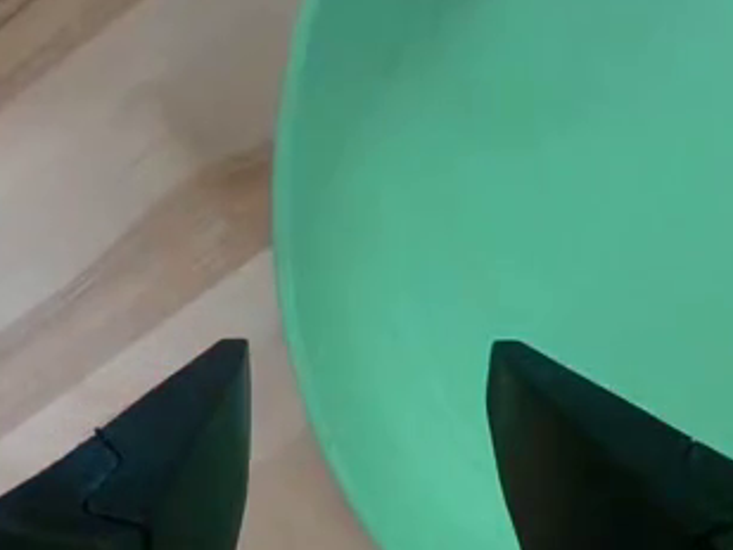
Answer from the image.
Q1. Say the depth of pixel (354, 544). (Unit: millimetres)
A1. Approximately 191 mm

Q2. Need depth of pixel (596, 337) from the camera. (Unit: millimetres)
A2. Approximately 181 mm

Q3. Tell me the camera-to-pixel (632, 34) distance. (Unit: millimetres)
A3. Approximately 159 mm

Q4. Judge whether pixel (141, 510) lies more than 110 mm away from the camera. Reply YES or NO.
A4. NO

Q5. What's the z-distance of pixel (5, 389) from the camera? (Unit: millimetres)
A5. Approximately 163 mm

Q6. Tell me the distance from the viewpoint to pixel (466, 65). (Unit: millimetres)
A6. Approximately 152 mm

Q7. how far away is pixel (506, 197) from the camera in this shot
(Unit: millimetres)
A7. Approximately 166 mm

